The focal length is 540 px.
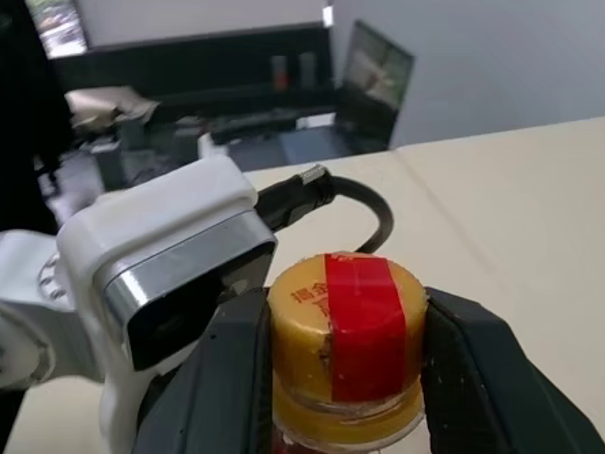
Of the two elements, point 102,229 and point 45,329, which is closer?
point 102,229

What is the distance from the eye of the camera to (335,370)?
0.09m

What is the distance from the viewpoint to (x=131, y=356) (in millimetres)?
128

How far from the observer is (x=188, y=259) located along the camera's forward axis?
0.398ft

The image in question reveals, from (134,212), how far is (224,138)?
894 millimetres

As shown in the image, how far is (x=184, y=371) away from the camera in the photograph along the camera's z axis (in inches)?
2.75

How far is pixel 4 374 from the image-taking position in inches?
8.65

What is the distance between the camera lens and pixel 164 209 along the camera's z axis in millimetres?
127

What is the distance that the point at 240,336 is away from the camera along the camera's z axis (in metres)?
0.07

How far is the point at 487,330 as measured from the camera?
7.6 centimetres

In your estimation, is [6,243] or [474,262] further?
[474,262]

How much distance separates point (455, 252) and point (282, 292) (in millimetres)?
422

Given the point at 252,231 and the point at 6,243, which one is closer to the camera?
the point at 252,231

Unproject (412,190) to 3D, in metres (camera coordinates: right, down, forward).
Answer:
(0.122, -0.040, 0.606)

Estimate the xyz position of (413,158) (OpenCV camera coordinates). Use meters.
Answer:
(0.140, -0.085, 0.685)

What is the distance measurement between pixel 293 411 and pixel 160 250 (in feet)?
0.17
